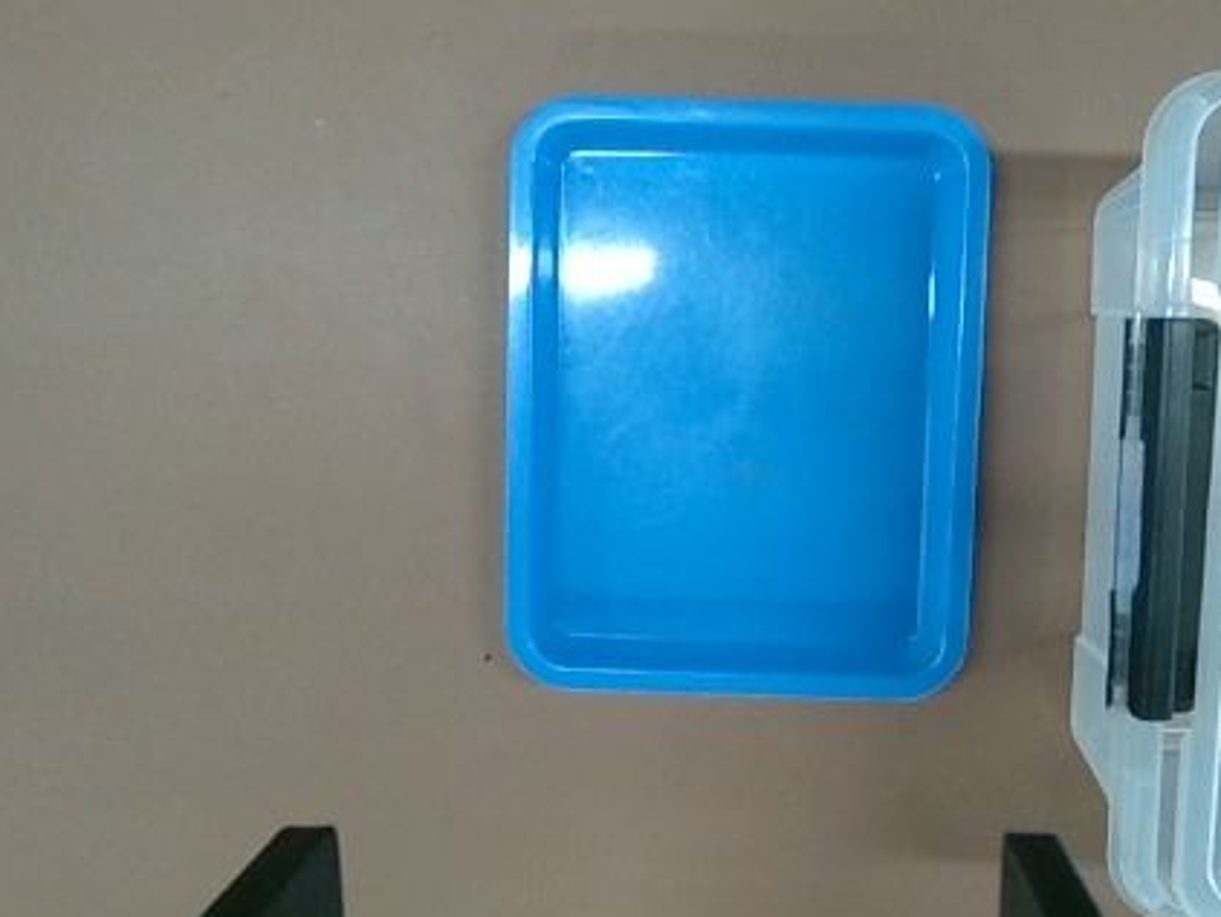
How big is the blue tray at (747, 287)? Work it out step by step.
Physical span ≈ 33.1 cm
Opposite edges: (735, 691), (753, 101)
Span in the image = √((753 - 735)² + (691 - 101)²) = 590 px
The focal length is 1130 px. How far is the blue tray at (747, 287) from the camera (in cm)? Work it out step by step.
Depth = focal length × physical span / span in the image = 1130 × 33.1 / 590 = 63.4 cm
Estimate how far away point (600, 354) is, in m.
0.651
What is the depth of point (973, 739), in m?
0.676
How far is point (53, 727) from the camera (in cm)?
67.7
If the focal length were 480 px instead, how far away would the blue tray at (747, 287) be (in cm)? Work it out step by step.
Depth = focal length × physical span / span in the image = 480 × 33.1 / 590 = 26.9 cm
